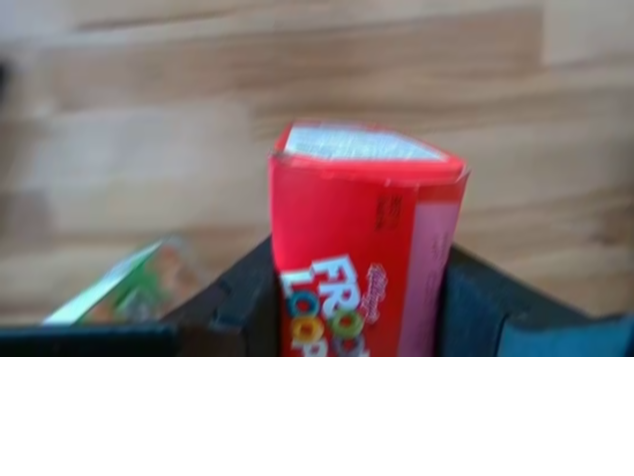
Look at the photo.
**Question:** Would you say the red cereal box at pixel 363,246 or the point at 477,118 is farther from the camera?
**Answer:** the point at 477,118

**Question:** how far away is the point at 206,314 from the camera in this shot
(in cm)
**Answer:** 6.0 centimetres

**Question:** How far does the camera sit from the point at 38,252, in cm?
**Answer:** 25.3 centimetres

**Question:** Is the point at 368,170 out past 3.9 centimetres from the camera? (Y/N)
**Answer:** Y

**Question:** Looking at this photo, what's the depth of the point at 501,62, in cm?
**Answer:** 21.6 centimetres

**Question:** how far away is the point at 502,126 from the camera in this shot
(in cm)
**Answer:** 22.4 centimetres

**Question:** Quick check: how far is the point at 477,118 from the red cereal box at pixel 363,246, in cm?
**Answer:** 18.0 centimetres

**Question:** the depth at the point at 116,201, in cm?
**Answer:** 24.3 centimetres

